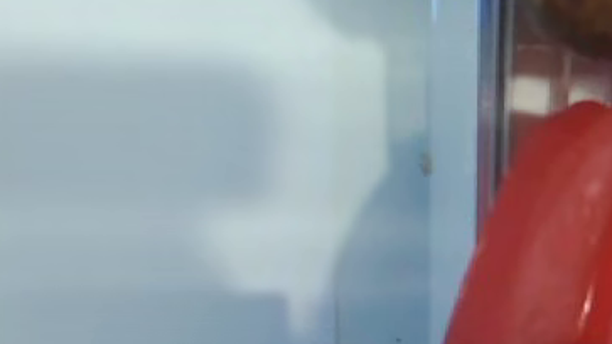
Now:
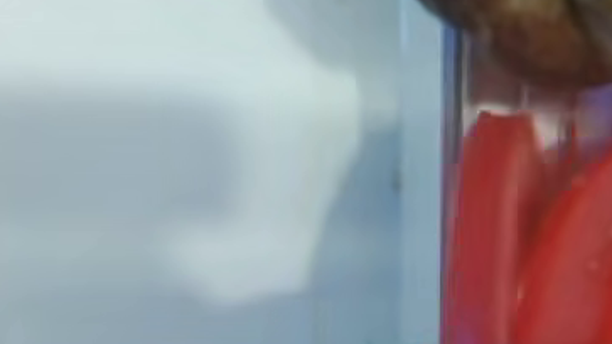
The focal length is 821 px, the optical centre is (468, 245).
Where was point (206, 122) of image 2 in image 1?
[223, 104]
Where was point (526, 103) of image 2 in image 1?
[568, 76]
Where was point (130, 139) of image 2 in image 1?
[142, 123]
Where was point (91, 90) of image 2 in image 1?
[99, 70]
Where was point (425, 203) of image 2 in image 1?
[461, 190]
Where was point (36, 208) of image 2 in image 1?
[43, 199]
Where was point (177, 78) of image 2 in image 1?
[191, 56]
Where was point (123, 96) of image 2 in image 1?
[134, 77]
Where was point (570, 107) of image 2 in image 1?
out of view
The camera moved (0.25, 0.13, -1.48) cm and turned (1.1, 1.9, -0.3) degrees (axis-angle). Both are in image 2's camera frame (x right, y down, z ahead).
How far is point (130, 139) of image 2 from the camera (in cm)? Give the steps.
In image 1: (142, 123)
Lens distortion: small
Without the rotation = (142, 123) rotated by (-1.1, -1.9, 0.3) degrees = (112, 136)
Disparity in x = 112 - 130 = -18 px
Pixels from centre = 112 - 468 = -356 px
Depth = (focal length · move right - pixels from centre · move ahead) / disparity = (821 · 0.25 - (-356) · (-1.48)) / (-18) = (205.25 - 526.88) / (-18) = -321.63 / (-18) = 17.9 cm
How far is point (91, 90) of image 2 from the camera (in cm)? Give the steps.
In image 1: (99, 70)
Lens distortion: small
Without the rotation = (99, 70) rotated by (-1.1, -1.9, 0.3) degrees = (68, 82)
Disparity in x = 68 - 91 = -23 px
Pixels from centre = 68 - 468 = -400 px
Depth = (focal length · move right - pixels from centre · move ahead) / disparity = (821 · 0.25 - (-400) · (-1.48)) / (-23) = (205.25 - 592) / (-23) = -386.75 / (-23) = 16.8 cm
